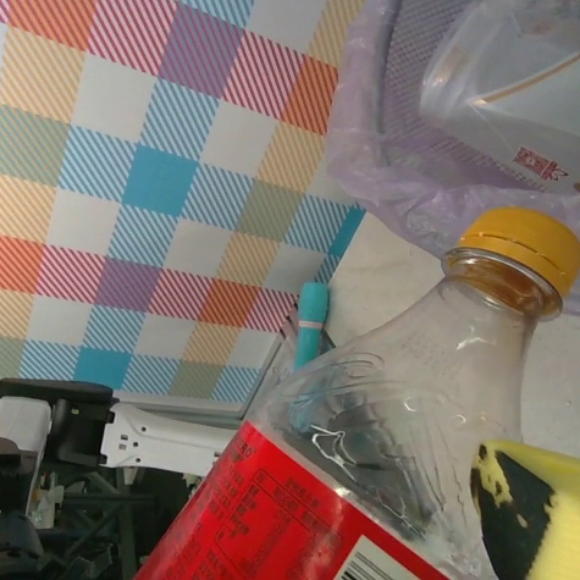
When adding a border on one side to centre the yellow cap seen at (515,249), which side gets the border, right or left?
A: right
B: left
A

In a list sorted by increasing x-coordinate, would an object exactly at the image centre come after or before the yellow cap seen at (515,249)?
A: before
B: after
A

